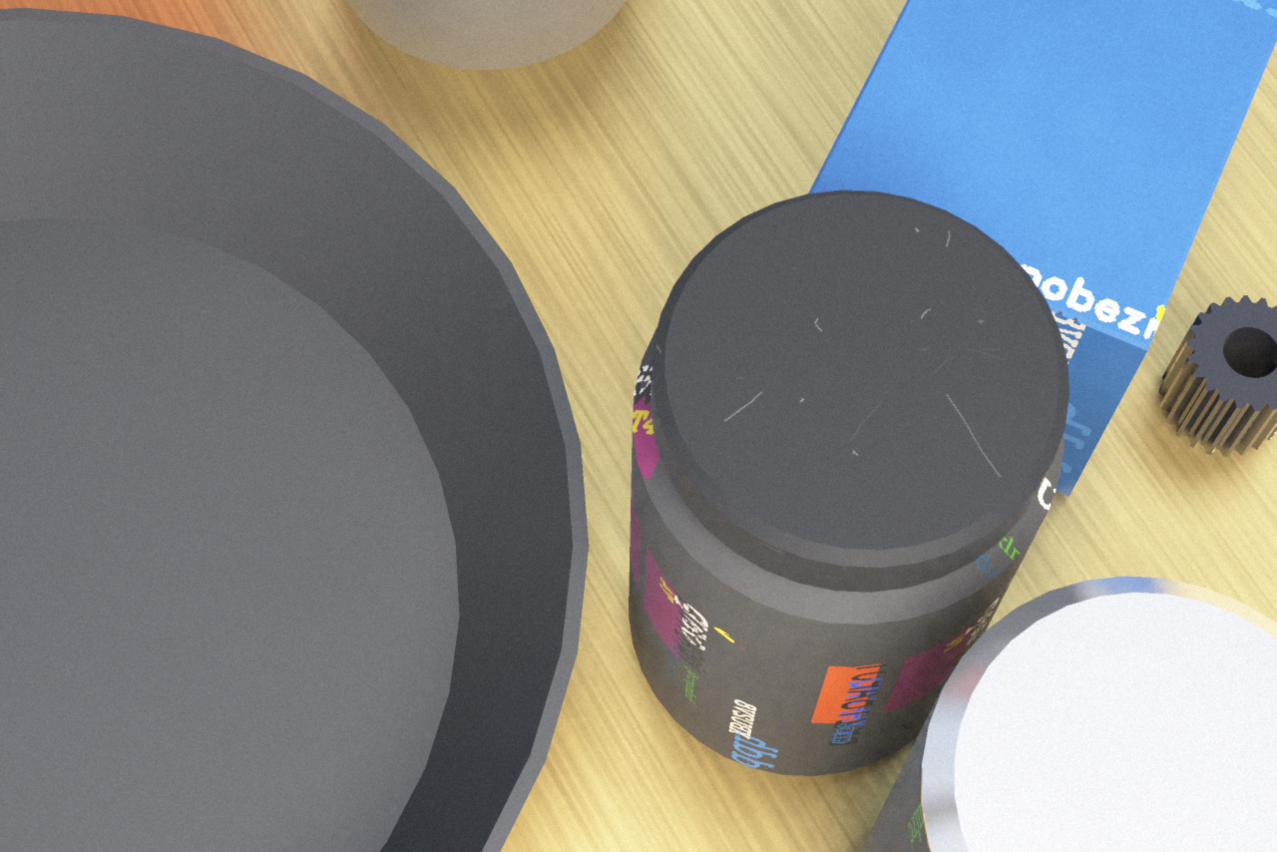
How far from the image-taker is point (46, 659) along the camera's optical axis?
1.358 feet

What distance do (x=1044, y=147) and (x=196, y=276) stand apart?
0.19 meters

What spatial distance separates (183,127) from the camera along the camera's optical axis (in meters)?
0.44

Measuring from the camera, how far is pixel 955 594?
12.58 inches

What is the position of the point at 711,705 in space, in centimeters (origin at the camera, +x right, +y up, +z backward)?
(1.4, -5.2, -38.1)

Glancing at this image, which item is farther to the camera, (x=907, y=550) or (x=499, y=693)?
(x=499, y=693)

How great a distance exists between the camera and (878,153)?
0.39m

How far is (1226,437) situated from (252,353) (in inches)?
8.24

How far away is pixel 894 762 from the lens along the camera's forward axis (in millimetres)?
411

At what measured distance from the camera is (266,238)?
17.58 inches

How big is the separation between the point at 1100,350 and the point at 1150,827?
4.65 inches

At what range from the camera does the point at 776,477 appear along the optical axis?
1.006 ft

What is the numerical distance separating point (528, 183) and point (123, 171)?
0.294 feet

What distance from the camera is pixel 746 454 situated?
308 millimetres

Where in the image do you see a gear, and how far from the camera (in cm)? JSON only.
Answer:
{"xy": [1215, 388], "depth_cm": 42.0}

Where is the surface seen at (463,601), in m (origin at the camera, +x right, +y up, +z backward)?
(-0.036, -0.036, -0.418)

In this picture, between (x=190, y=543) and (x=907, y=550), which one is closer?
(x=907, y=550)

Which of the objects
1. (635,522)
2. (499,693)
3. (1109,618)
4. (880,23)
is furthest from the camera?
(880,23)
